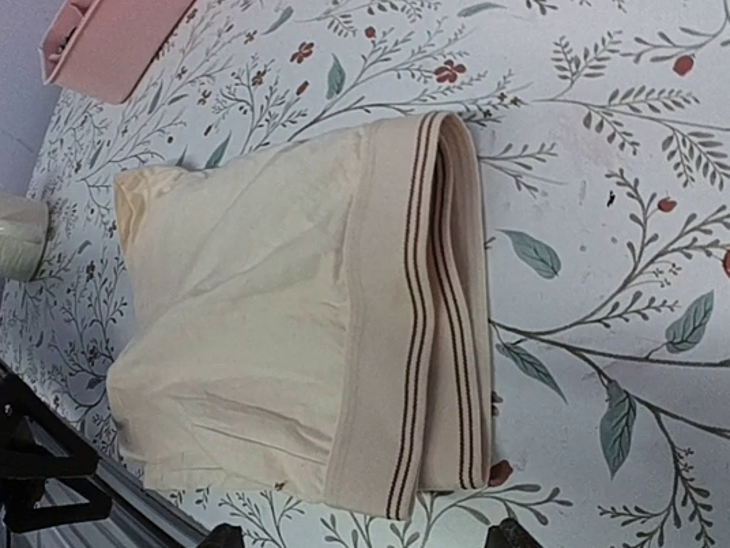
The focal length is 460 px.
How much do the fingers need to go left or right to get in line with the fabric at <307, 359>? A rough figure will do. 2 cm left
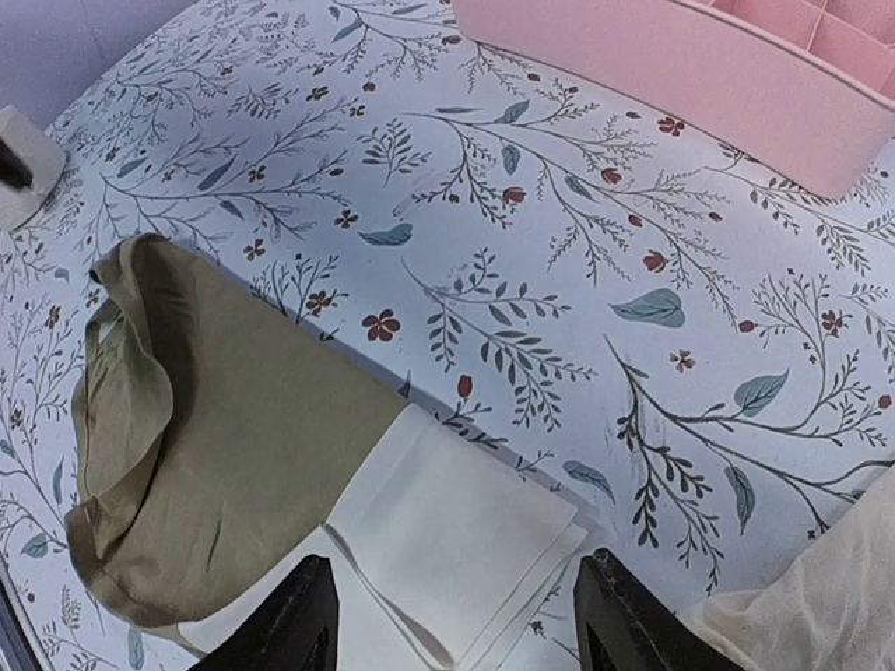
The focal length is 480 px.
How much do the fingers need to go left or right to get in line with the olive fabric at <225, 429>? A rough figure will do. 10 cm left
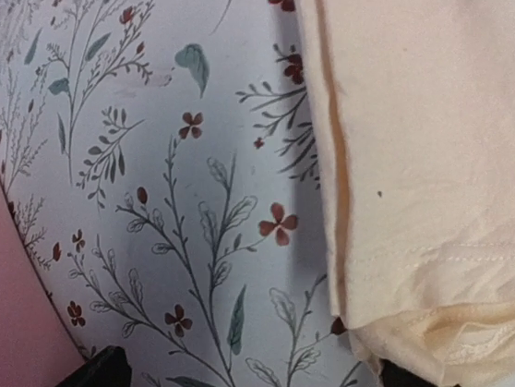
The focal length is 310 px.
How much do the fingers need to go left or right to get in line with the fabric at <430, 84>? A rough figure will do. 5 cm right
